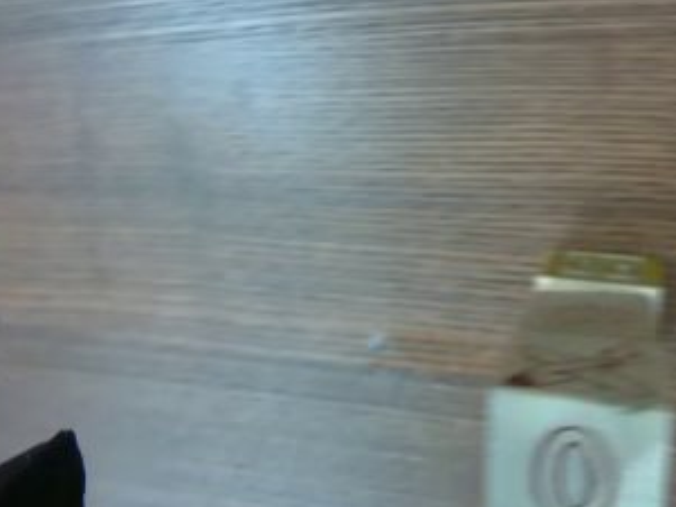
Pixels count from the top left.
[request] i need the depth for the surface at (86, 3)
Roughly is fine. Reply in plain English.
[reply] The surface at (86, 3) is at a depth of 24 cm.
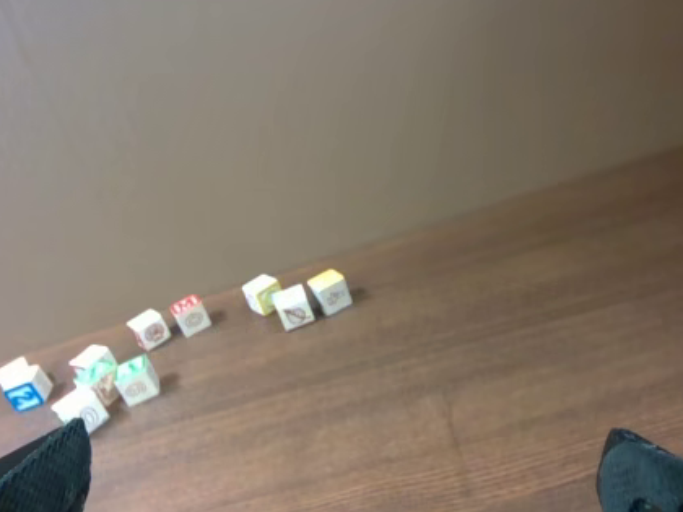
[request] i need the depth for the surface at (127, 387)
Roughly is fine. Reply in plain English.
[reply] The surface at (127, 387) is at a depth of 47 cm.
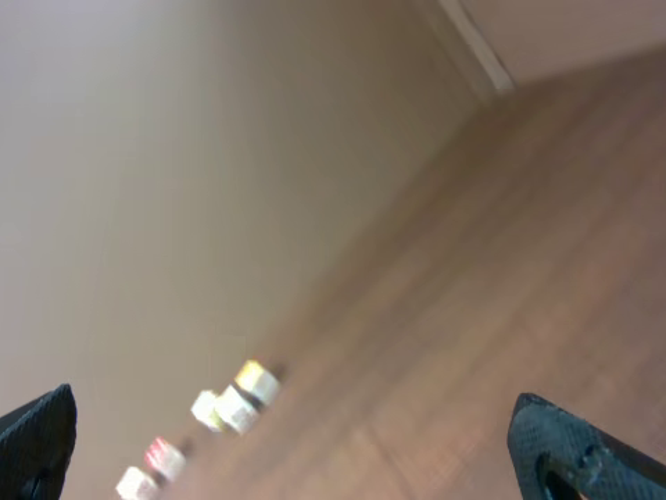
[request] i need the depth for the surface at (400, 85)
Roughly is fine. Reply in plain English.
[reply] The surface at (400, 85) is at a depth of 67 cm.
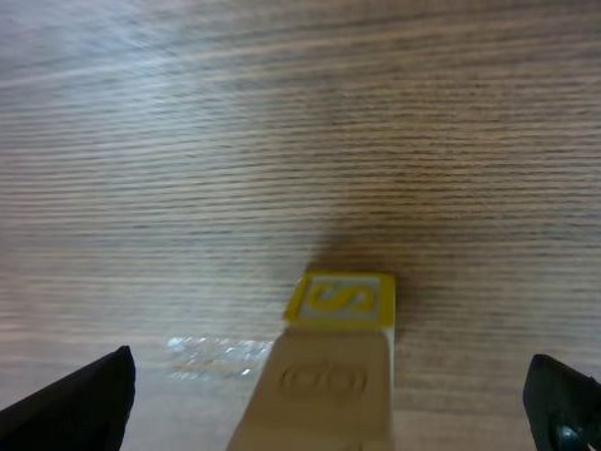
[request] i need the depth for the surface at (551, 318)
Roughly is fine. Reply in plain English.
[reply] The surface at (551, 318) is at a depth of 12 cm.
